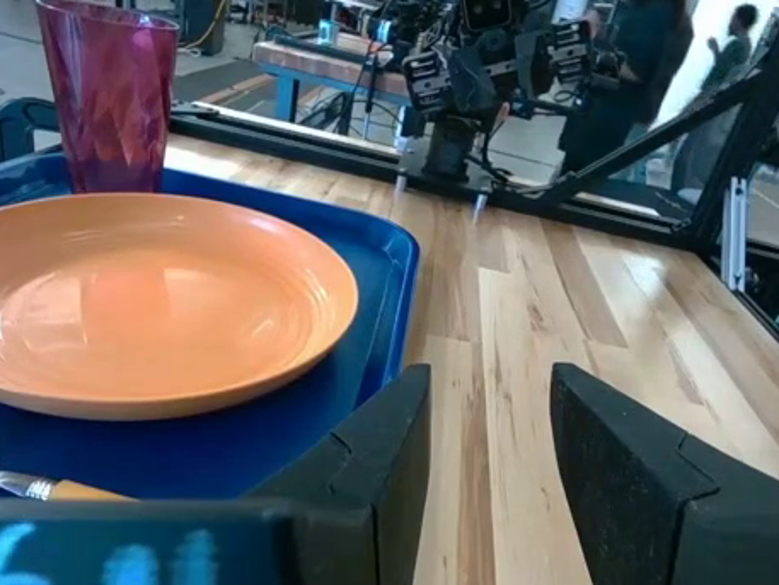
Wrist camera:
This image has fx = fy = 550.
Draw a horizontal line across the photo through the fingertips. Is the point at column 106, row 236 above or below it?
above
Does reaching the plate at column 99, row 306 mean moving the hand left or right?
left
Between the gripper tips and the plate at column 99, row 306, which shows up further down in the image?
the gripper tips
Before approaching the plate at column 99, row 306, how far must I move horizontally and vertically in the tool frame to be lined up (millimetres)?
left: 229 millimetres and down: 68 millimetres
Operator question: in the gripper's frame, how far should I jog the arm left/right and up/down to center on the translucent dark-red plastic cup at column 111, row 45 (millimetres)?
left: 242 millimetres and up: 89 millimetres
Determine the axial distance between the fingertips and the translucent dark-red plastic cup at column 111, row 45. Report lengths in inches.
about 12.4 inches
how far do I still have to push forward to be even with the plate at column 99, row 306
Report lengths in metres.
about 0.223 metres
